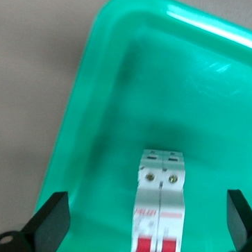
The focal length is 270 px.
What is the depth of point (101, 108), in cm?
23.2
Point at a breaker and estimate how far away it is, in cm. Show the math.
Location: (160, 208)
Opposite edges: (134, 205), (184, 209)
Apparent size = sqrt((184 - 134)**2 + (209 - 205)**2) = 50 px
True size ~ 3.5 cm
Depth = focal length * true size / apparent size = 270 * 3.5 / 50 = 18.9 cm
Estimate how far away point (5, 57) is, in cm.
22.9
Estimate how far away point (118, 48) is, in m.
0.220
